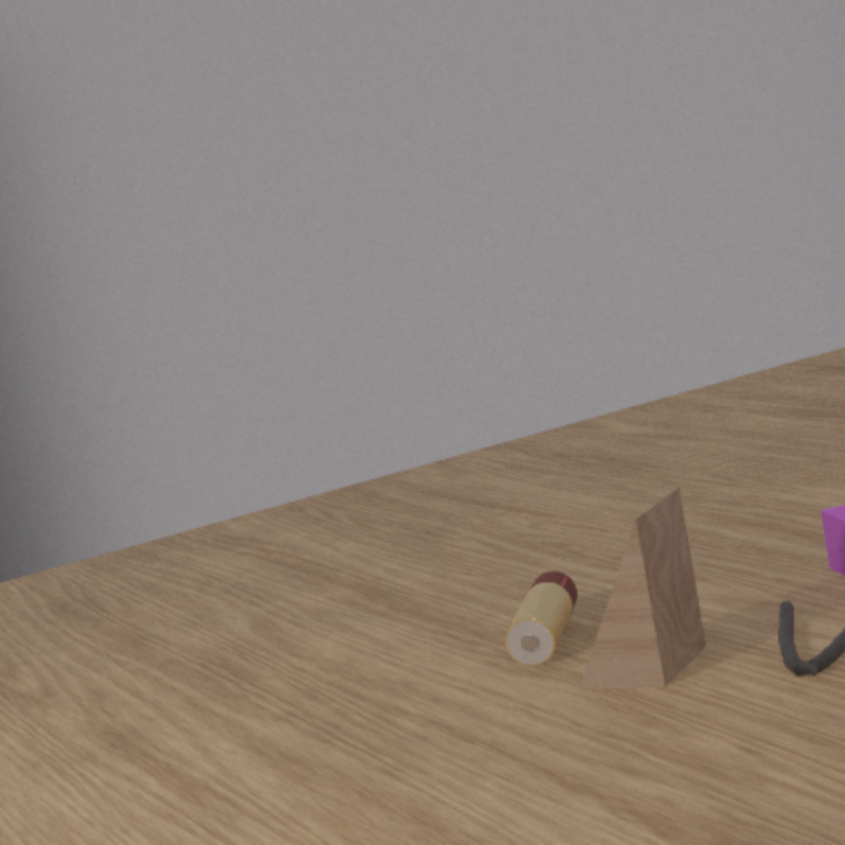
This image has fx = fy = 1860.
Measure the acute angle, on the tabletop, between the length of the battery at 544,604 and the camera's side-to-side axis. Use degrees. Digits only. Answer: 78
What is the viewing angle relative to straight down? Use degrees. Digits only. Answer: 81
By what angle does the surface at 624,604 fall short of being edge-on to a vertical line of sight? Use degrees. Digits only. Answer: 0
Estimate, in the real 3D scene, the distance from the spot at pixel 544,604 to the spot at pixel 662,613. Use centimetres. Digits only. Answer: 8
